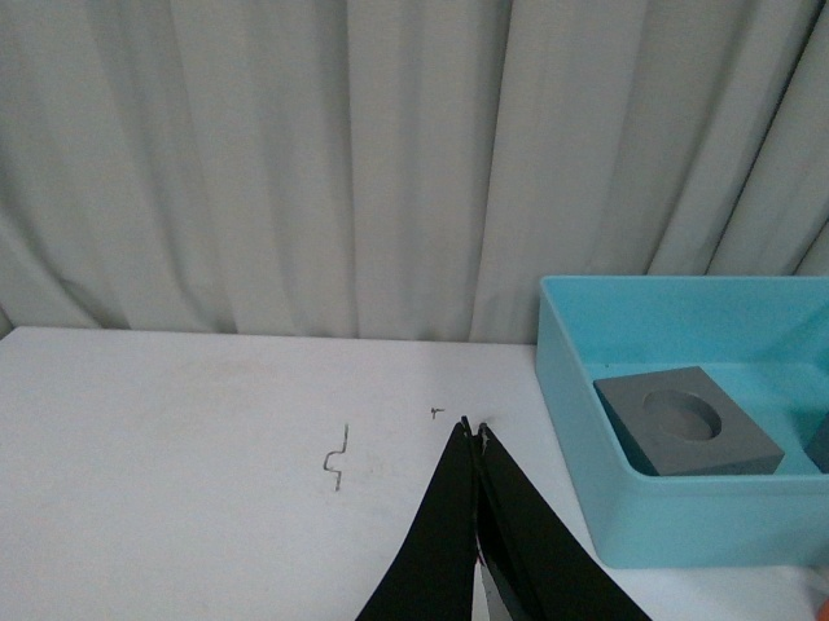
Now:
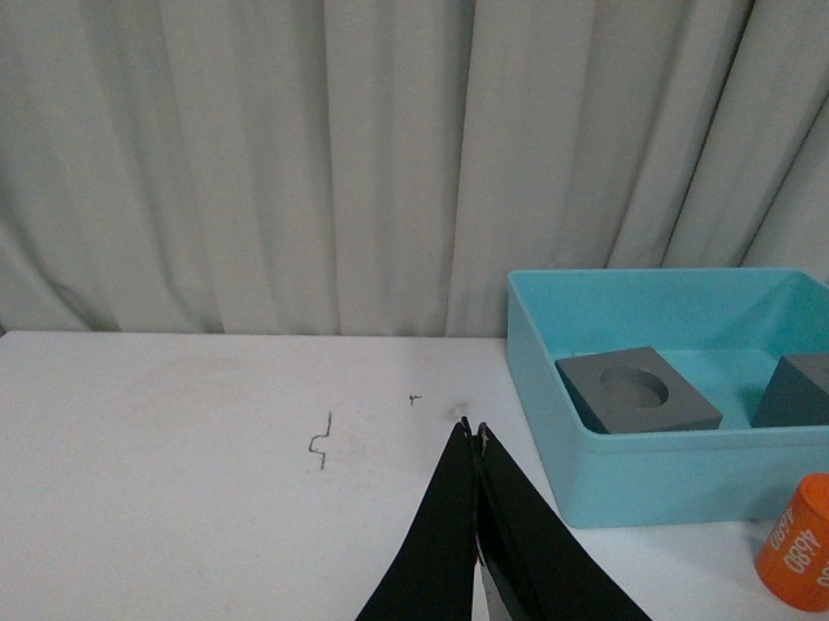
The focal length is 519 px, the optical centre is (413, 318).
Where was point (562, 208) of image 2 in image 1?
[603, 209]
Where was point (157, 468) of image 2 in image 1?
[163, 484]
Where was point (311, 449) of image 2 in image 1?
[326, 467]
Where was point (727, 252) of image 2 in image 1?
[782, 257]
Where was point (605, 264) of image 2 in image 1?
[647, 268]
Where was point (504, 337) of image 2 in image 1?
[533, 344]
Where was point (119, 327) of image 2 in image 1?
[129, 325]
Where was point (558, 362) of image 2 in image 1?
[597, 383]
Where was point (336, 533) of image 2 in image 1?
[350, 565]
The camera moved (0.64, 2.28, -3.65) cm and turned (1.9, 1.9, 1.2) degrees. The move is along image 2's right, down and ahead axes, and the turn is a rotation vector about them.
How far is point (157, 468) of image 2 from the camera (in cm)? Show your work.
In image 1: (163, 484)
Lens distortion: small
Without the rotation = (163, 484) rotated by (-1.9, -1.9, -1.2) degrees = (142, 512)
Parallax in y = 512 − 468 = 44 px
Pixels from centre = 512 − 318 = 194 px
Depth = (focal length × move down − pixels from centre × move ahead) / parallax = (519 × 2.28 − 194 × (-3.65)) / 44 = (1183.32 − (-708.1)) / 44 = 1891.42 / 44 = 43.0 cm
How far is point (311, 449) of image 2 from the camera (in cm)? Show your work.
In image 1: (326, 467)
Lens distortion: small
Without the rotation = (326, 467) rotated by (-1.9, -1.9, -1.2) degrees = (311, 489)
Parallax in y = 489 − 449 = 40 px
Pixels from centre = 489 − 318 = 171 px
Depth = (focal length × move down − pixels from centre × move ahead) / parallax = (519 × 2.28 − 171 × (-3.65)) / 40 = (1183.32 − (-624.15)) / 40 = 1807.47 / 40 = 45.2 cm
